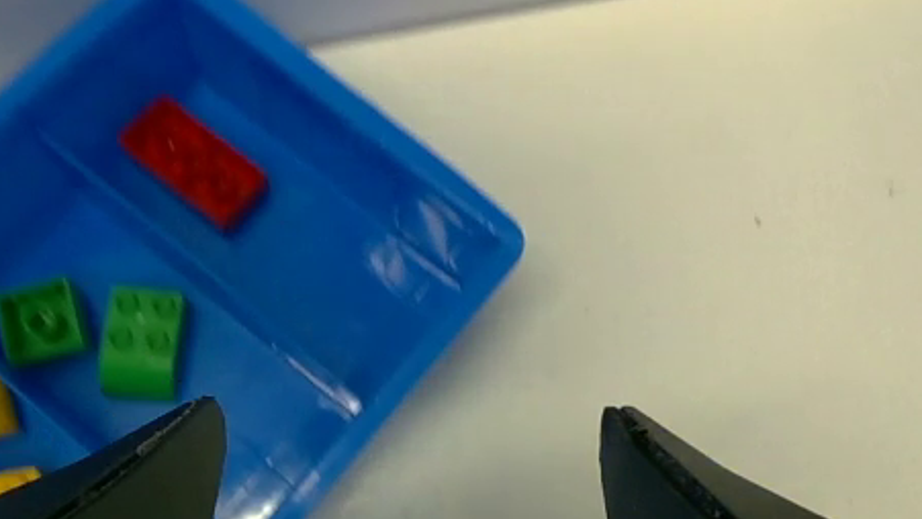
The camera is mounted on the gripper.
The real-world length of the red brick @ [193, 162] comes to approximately 7 cm.
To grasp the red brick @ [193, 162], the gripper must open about 3 cm.
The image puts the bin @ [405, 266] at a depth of 39 cm.
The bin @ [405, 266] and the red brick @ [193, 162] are 11 cm apart.
